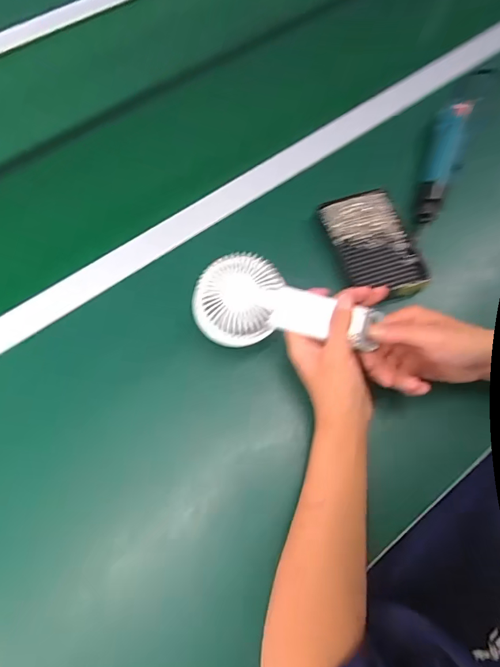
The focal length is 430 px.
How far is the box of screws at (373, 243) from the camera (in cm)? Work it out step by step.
Edges: (352, 195), (397, 298)
Real size ≈ 13.8 cm
Size in the image = √((397 − 352)² + (298 − 195)²) = 112 px
Distance from the camera = focal length × real size / size in the image = 430 × 13.8 / 112 = 53.0 cm
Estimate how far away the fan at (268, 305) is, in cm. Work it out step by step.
Edges: (191, 311), (383, 316)
Real size ≈ 18.9 cm
Size in the image = √((383 − 191)² + (316 − 311)²) = 192 px
Distance from the camera = focal length × real size / size in the image = 430 × 18.9 / 192 = 42.3 cm
